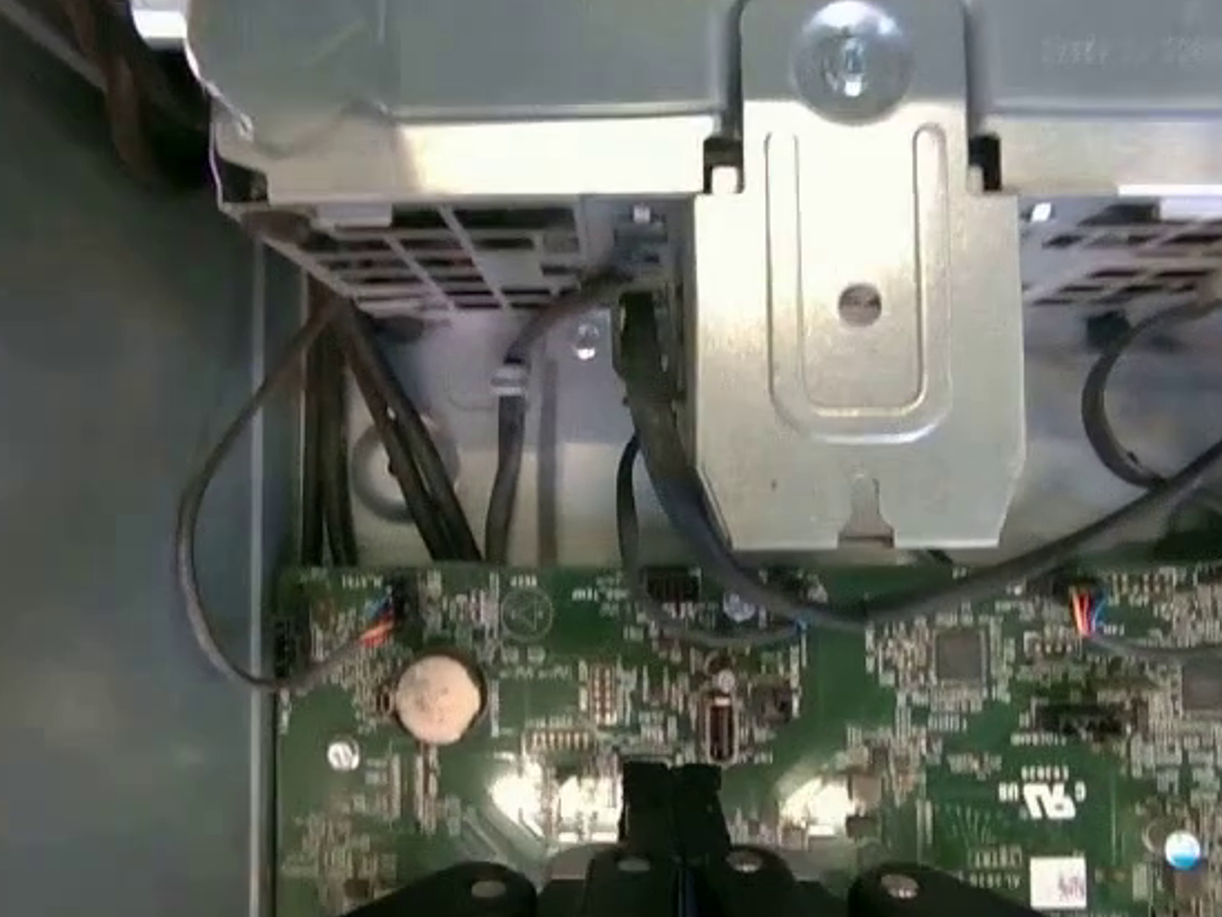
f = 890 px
If a function returns true when its first argument is farther from the camera, does `check(the metal drive cage, the coin battery at 439,693)` return true?
no
If the photo were read like a map with north at the top, which of the coin battery at 439,693 or the metal drive cage would be further south?
the coin battery
If the gripper drifted off the metal drive cage and ended up over the coin battery at 439,693, which way did it drift, left or right?
left
Using a heat-style depth colormap where near is light and far is dark, would the coin battery at 439,693 or the metal drive cage be the lighter patch? Answer the metal drive cage or the coin battery at 439,693.
the metal drive cage
If the metal drive cage were nudged slightly to the right from the camera's view, would the metal drive cage and the coin battery at 439,693 end up closer together or further apart?
further apart
If you swept your eyes down from the top edge of the picture, which of the coin battery at 439,693 or the metal drive cage would you come to first?
the metal drive cage
